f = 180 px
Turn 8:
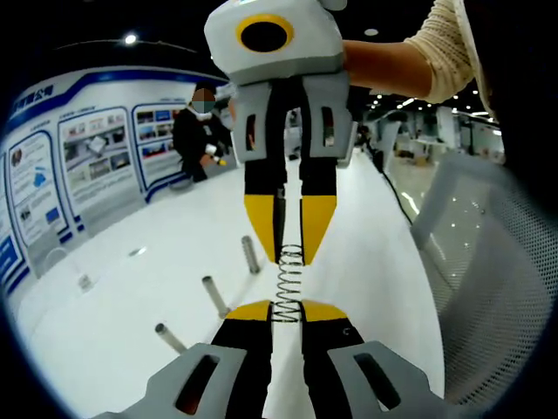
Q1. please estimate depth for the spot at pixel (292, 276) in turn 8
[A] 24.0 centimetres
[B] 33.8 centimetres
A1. [A]

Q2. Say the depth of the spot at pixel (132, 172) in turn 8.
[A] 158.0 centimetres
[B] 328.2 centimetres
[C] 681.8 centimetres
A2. [A]

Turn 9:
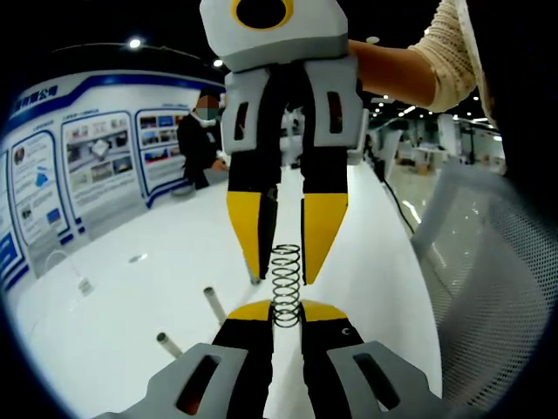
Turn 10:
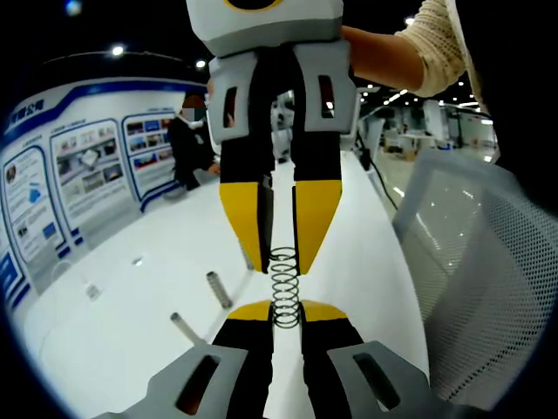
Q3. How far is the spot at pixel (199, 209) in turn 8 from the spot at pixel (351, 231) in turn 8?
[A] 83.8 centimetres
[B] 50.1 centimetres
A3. [B]

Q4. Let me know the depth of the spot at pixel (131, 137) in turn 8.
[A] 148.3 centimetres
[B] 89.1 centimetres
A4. [A]

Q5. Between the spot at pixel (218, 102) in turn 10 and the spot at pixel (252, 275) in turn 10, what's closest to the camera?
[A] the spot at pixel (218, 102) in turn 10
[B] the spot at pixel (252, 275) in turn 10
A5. [A]

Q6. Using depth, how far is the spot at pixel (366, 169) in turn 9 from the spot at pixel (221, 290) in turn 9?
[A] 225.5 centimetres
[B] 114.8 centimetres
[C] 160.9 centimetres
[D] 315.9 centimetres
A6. [B]

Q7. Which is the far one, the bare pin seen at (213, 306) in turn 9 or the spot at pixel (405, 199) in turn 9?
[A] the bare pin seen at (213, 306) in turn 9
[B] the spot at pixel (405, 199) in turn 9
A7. [B]

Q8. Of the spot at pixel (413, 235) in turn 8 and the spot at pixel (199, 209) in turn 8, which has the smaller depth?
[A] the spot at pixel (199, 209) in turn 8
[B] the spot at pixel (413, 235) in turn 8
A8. [B]

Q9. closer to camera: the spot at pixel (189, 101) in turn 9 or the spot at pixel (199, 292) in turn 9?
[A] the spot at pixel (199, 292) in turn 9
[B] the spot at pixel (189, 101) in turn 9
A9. [A]

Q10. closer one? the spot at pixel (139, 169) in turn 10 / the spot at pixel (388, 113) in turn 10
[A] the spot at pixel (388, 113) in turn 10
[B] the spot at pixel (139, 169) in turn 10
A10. [B]

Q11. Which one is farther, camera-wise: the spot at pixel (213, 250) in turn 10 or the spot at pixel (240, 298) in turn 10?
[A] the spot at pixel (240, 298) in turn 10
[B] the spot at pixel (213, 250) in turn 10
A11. [B]

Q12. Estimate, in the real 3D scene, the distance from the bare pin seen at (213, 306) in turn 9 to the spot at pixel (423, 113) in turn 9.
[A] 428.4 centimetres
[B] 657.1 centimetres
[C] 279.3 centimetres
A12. [B]

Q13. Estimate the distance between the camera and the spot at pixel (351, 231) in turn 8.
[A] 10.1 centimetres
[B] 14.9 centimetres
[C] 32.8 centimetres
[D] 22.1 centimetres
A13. [C]

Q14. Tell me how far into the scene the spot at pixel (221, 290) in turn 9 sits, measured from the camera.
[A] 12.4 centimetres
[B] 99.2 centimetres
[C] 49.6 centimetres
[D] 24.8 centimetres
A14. [D]

